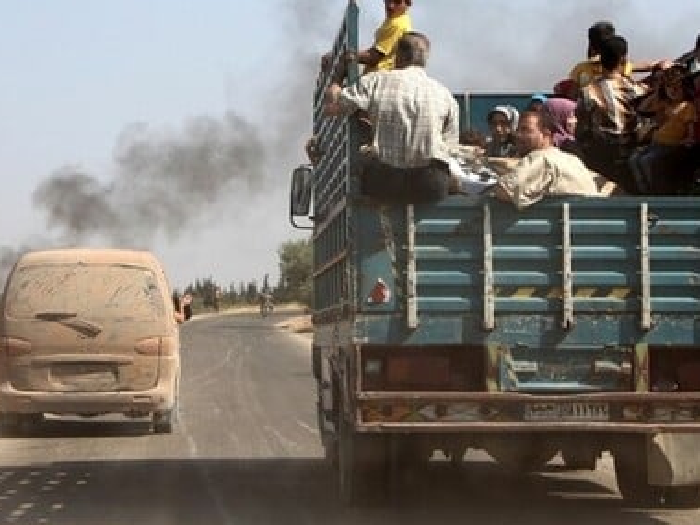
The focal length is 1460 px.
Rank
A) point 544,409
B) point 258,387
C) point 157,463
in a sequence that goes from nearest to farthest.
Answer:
point 544,409, point 157,463, point 258,387

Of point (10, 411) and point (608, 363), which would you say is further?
point (10, 411)

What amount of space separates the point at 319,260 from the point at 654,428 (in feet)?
13.4

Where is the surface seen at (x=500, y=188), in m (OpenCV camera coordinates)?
(0.89, -0.44, 8.70)

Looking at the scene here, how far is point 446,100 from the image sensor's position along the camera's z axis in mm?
9064

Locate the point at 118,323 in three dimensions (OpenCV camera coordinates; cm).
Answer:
(-247, 65, 1558)

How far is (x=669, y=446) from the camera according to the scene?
8.93m

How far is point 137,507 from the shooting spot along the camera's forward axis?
1020 centimetres

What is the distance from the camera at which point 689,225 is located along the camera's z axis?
8716 mm

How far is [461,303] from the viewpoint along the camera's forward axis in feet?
28.3

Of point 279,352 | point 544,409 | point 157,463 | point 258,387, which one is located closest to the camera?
point 544,409

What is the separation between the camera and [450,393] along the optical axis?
28.2 ft

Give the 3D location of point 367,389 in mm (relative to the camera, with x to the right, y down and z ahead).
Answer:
(103, 750, 8639)

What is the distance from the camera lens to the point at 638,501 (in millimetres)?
10317

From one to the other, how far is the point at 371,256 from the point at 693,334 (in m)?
1.96

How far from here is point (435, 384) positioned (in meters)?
8.68

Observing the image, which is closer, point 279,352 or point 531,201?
point 531,201

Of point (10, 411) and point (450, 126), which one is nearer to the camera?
point (450, 126)

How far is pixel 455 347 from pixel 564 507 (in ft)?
6.98

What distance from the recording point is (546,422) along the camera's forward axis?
28.2 ft

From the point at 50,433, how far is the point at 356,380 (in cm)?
926

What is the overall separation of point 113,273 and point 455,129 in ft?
24.6

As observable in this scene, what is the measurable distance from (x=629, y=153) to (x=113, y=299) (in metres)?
7.29
